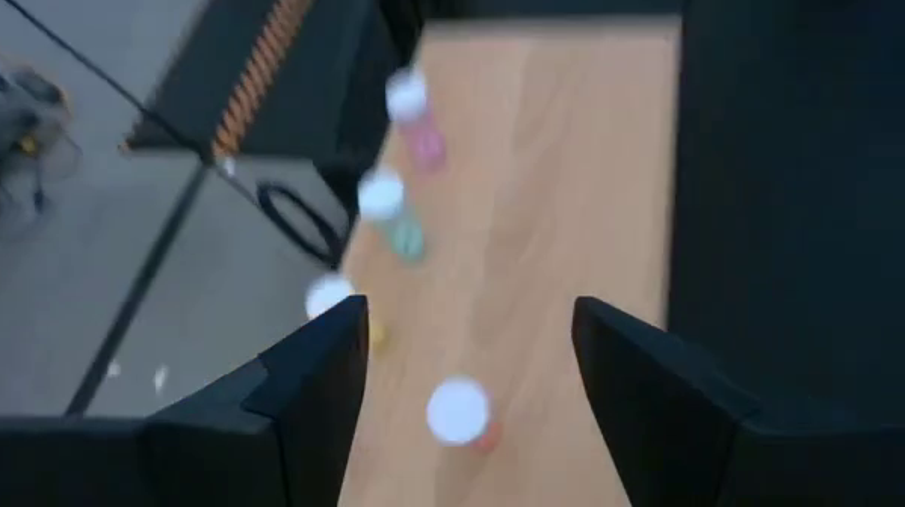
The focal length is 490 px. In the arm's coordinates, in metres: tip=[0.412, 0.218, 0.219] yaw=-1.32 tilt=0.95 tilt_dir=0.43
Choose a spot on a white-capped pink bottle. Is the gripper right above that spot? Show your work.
White-capped pink bottle: at (460, 415)
Where the gripper would land: (527, 456)
Gap right in the picture ≈ -0.024 m
Gap up in the picture ≈ 0.008 m
Picture right, in the arm's axes = (cos(yaw), sin(yaw)) = (cos(-1.32), sin(-1.32)) = (0.248, -0.969)
Picture up, in the arm's axes = (-sin(yaw), cos(yaw)) = (0.969, 0.248)
Move = gap right × picture right + gap up × picture up = -0.024 × (0.248, -0.969) + 0.008 × (0.969, 0.248) = (0.002, 0.025) m
Goal = tip + move = (0.412, 0.218) + (0.002, 0.025) = (0.414, 0.243) m
Length of the move = √(0.002² + 0.025²) = 0.025 m
Lined up (within 0.02 m)? 0.025 ≥ 0.02, so no
